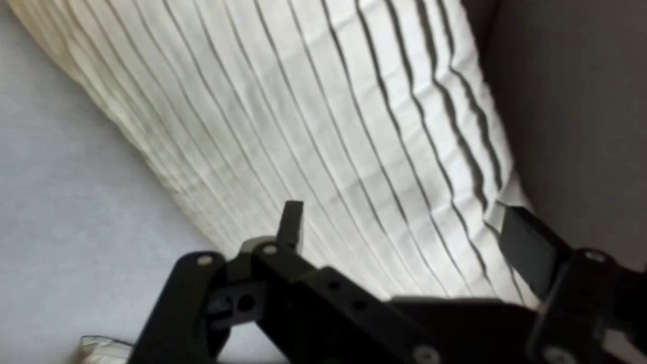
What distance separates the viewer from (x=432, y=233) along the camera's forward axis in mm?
201

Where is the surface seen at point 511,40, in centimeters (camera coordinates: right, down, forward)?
(13.9, -10.7, 28.0)

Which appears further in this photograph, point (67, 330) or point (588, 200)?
point (67, 330)

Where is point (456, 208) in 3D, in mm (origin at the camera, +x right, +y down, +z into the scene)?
(69, 13, 195)

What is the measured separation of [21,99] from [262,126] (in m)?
0.267

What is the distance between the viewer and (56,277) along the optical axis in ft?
1.385

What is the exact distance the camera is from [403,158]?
18.5 cm

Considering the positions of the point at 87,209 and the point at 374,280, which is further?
the point at 87,209

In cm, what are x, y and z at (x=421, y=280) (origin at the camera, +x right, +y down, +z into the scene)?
(5.7, 5.8, 22.1)

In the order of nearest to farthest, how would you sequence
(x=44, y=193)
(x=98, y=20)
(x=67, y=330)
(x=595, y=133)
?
1. (x=98, y=20)
2. (x=595, y=133)
3. (x=44, y=193)
4. (x=67, y=330)

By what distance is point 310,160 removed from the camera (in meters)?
0.189

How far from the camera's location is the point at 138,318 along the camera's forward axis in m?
0.478

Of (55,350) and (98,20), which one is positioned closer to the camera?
(98,20)

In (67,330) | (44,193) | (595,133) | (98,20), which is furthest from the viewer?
(67,330)

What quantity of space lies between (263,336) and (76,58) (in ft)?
1.435

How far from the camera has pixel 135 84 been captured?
0.184 metres

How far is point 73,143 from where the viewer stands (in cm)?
34.1

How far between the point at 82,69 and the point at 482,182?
216 millimetres

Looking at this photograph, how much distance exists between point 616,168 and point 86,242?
465mm

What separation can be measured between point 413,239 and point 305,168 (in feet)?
0.237

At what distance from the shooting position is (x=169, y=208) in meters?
0.389

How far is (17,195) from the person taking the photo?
36.3 cm

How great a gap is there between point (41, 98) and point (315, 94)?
0.281 m
